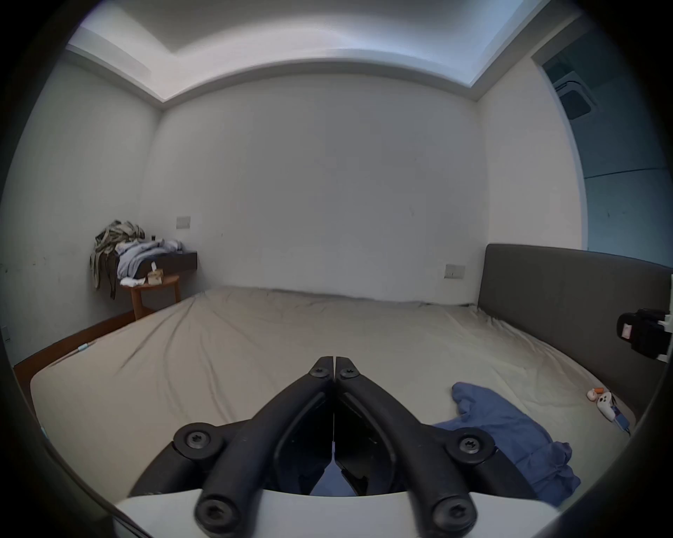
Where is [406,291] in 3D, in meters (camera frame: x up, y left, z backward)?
(-0.152, -0.497, -1.358)

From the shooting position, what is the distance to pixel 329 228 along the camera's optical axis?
1.318 m

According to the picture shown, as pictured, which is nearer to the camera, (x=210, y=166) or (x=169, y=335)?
(x=169, y=335)

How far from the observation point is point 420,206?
1.273 metres

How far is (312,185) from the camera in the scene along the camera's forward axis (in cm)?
128.3

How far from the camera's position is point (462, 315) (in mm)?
1114

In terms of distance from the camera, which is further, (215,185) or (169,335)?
(215,185)

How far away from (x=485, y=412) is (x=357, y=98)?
192.1cm

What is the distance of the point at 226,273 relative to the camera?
138.9 cm

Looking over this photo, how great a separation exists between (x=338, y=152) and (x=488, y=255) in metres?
1.332

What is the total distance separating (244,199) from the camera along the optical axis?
4.294ft

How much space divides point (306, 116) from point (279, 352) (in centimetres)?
155.4

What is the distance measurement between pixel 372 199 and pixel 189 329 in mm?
1283

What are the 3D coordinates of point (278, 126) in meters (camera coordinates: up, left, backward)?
(1.095, 0.443, -1.226)

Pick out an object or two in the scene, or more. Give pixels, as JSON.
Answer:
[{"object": "shirt", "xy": [510, 429]}, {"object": "grey headboard", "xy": [568, 292]}]

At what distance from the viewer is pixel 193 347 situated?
1.815ft

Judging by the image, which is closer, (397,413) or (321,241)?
(397,413)

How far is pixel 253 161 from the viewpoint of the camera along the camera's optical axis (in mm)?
1268
